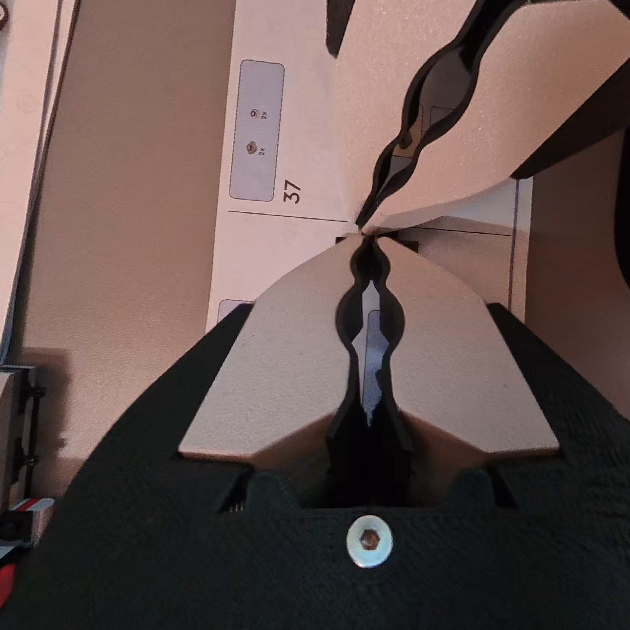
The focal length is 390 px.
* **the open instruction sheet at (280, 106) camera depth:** 152 mm
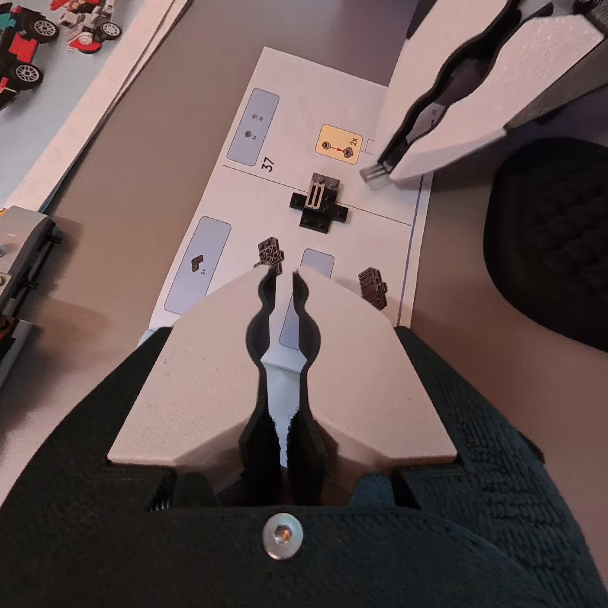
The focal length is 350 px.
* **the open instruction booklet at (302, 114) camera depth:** 213 mm
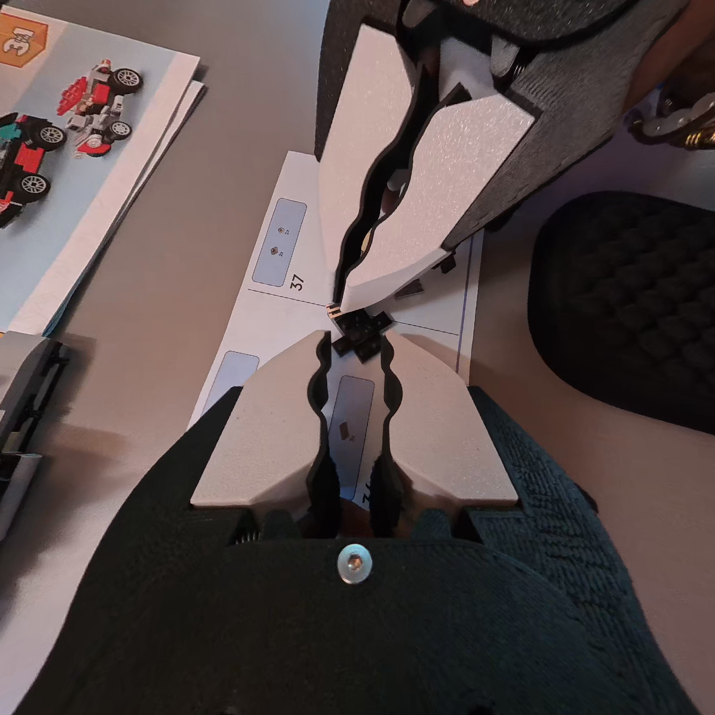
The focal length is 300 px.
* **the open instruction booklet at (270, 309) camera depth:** 156 mm
